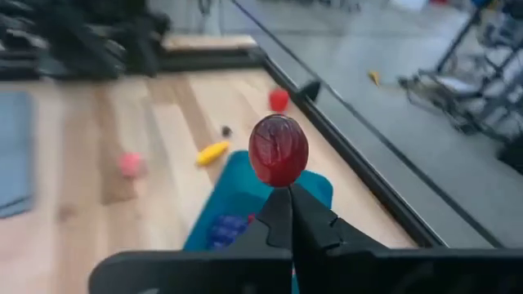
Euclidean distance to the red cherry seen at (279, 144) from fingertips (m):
0.024
